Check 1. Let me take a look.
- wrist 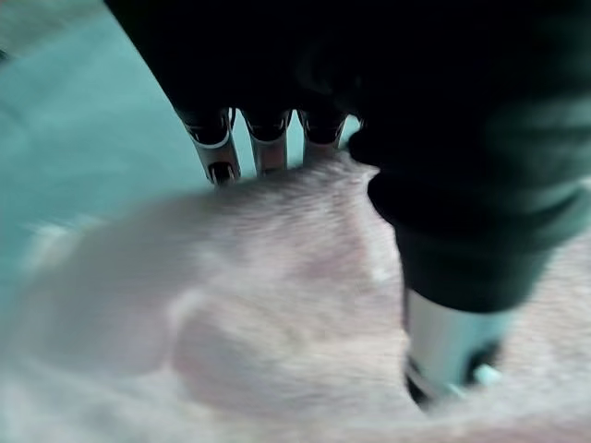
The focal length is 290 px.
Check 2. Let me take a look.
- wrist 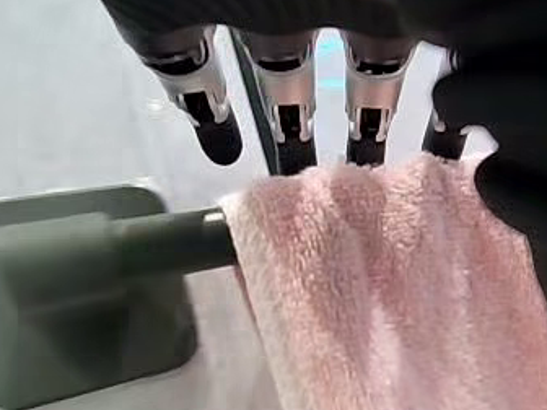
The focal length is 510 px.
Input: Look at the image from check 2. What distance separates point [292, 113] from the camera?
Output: 150 millimeters
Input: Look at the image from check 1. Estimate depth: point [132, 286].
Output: 184 millimeters
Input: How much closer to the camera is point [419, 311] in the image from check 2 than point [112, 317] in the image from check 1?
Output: 25 millimeters
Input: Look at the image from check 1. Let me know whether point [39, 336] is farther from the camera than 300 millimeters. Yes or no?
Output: No
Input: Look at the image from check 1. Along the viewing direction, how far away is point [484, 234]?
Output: 56 millimeters
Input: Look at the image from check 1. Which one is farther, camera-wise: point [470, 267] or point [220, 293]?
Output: Point [220, 293]
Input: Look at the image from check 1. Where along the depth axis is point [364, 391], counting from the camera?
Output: 150 millimeters
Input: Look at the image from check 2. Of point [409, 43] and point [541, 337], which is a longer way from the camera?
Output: Point [541, 337]
